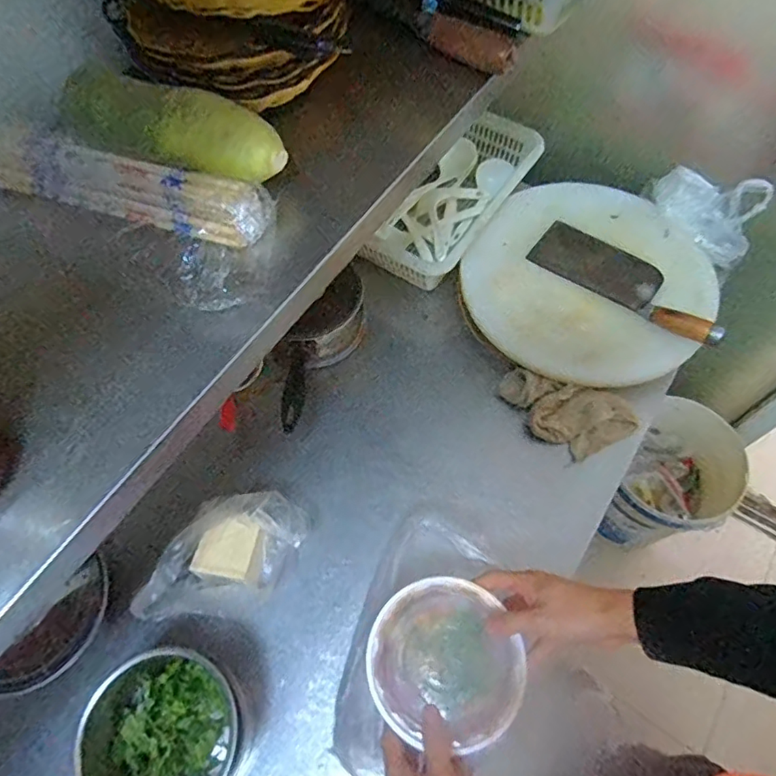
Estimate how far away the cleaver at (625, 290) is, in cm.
82.2
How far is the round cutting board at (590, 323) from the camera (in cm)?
85.2
